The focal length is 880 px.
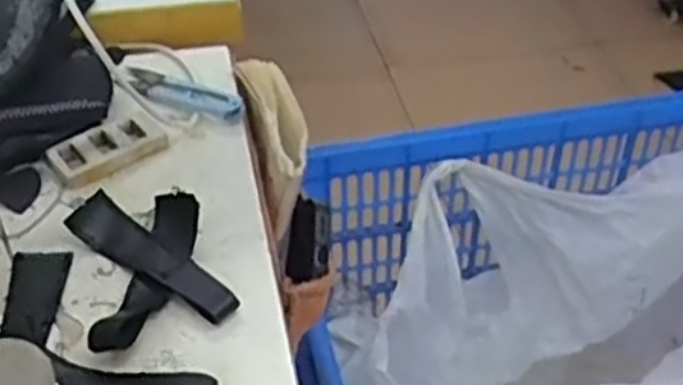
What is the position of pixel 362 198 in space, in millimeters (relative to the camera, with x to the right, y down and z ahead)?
(21, 6, 855)

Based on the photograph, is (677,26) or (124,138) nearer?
(124,138)

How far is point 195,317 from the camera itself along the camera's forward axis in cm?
45.0

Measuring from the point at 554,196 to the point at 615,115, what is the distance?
13.6 cm

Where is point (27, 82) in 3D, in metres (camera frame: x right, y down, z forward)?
(-0.192, -0.067, 0.536)

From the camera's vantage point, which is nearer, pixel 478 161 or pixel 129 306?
pixel 129 306

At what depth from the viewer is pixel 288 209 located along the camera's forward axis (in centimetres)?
52.4

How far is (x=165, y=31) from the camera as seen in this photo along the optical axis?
0.650m

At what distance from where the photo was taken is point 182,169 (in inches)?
21.25

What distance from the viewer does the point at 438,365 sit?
815 mm

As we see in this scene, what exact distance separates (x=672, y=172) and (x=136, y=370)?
0.617 metres

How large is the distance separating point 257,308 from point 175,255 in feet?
0.176

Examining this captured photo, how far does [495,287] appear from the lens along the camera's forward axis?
0.858m

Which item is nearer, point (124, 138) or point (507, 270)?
point (124, 138)

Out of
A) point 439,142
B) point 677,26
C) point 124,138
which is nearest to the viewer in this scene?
point 124,138

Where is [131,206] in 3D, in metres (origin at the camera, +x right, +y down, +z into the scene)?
(-0.126, 0.008, 0.523)

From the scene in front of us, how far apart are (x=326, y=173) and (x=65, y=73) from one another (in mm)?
323

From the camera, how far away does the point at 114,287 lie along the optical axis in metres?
0.465

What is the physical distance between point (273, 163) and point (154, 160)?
76 millimetres

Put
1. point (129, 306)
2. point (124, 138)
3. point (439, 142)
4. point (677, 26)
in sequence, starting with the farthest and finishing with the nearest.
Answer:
point (677, 26) → point (439, 142) → point (124, 138) → point (129, 306)

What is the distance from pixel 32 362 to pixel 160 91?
0.977 feet

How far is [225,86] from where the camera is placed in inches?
23.57

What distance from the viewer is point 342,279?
0.925 metres
